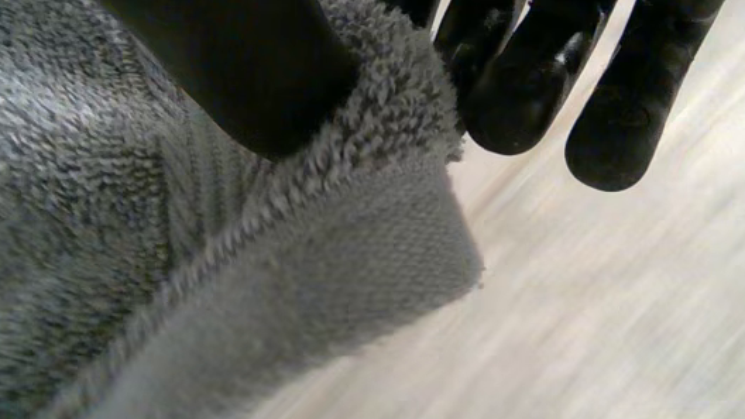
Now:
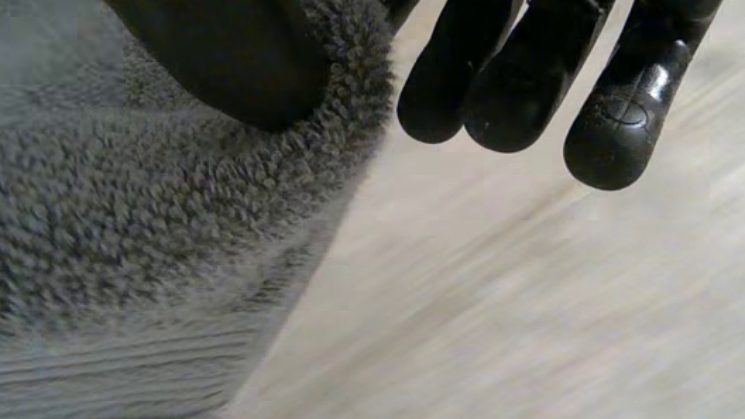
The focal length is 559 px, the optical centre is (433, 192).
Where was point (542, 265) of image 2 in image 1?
[511, 242]
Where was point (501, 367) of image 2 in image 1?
[491, 345]
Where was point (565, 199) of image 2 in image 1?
[521, 176]
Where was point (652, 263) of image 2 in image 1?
[615, 217]
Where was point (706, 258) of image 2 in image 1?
[664, 203]
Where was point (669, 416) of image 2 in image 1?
[658, 357]
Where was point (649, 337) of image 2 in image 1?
[625, 287]
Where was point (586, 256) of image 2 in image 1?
[551, 224]
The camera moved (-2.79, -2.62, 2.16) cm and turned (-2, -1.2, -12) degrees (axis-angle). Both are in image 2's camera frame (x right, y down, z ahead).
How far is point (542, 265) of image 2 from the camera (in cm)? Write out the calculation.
In image 1: (511, 242)
Lens distortion: small
With the camera's turn undone = (511, 242) rotated by (2, 1.2, 12) degrees = (513, 239)
Parallax in x = 513 - 542 = -29 px
Pixels from centre = 513 - 433 = 80 px
Depth = (focal length × move right - pixels from centre × move ahead) / parallax = (559 × (-2.79) - 80 × 2.16) / (-29) = (-1559.61 - 172.8) / (-29) = -1732.41 / (-29) = 59.7 cm
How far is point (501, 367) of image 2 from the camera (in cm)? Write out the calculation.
In image 1: (491, 345)
Lens distortion: small
With the camera's turn undone = (491, 345) rotated by (2, 1.2, 12) degrees = (471, 334)
Parallax in y = 334 - 367 = -33 px
Pixels from centre = 334 - 192 = 142 px
Depth = (focal length × move down - pixels from centre × move ahead) / parallax = (559 × (-2.62) - 142 × 2.16) / (-33) = (-1464.58 - 306.72) / (-33) = -1771.3 / (-33) = 53.7 cm
